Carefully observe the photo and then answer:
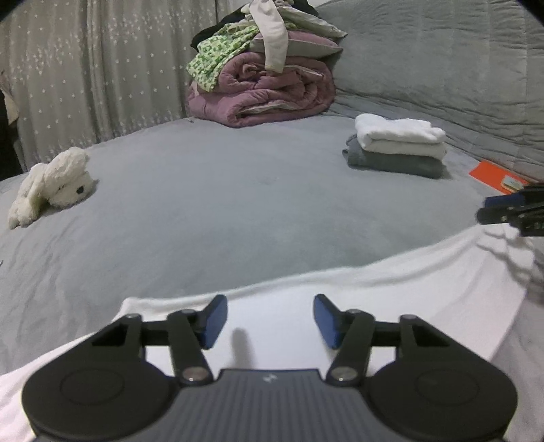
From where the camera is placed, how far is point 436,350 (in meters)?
0.061

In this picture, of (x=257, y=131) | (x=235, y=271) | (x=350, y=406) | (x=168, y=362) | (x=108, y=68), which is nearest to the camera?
(x=350, y=406)

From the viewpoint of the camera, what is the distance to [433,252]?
230 mm

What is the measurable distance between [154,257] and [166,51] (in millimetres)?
2242

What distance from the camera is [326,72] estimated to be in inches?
35.83

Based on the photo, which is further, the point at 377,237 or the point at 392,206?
the point at 392,206

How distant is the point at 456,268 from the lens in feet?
0.683

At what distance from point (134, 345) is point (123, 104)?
2.307m

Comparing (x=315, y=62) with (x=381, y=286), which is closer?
(x=381, y=286)

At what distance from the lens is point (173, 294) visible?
0.708 ft

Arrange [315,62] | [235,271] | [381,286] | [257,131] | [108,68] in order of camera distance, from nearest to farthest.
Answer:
1. [381,286]
2. [235,271]
3. [257,131]
4. [315,62]
5. [108,68]

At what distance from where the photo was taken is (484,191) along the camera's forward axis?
1.181ft

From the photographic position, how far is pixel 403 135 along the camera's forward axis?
15.29 inches

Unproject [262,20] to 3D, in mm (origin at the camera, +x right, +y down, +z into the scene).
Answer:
(-33, -838, 713)

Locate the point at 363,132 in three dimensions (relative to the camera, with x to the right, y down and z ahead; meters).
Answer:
(0.170, -0.196, 0.422)

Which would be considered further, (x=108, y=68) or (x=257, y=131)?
(x=108, y=68)

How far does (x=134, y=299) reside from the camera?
192 mm

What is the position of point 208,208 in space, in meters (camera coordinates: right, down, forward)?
(-0.087, -0.044, 0.351)

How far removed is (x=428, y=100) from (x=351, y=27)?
55.5 cm

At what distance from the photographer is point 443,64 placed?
0.521 metres

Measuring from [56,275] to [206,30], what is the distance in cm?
130.4

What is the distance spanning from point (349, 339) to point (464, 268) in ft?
0.694

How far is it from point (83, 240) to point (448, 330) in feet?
1.448
